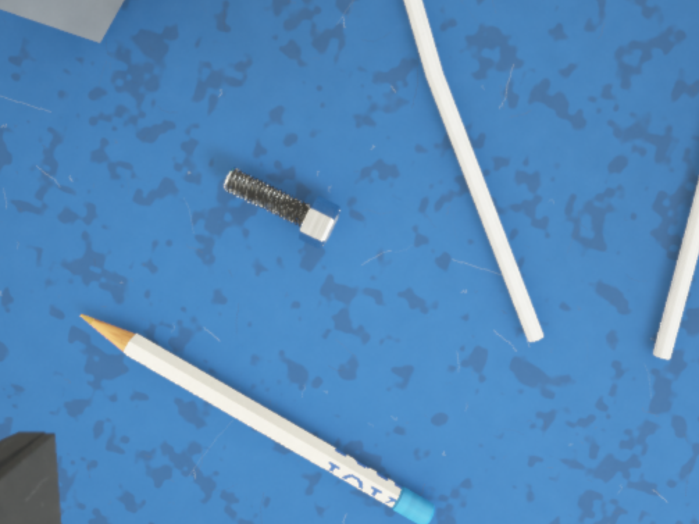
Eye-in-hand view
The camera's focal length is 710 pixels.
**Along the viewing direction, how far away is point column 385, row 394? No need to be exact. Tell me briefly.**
Approximately 223 millimetres.

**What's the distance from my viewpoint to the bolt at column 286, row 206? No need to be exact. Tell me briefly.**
207 millimetres.

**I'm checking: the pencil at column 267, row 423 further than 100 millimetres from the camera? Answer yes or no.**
yes

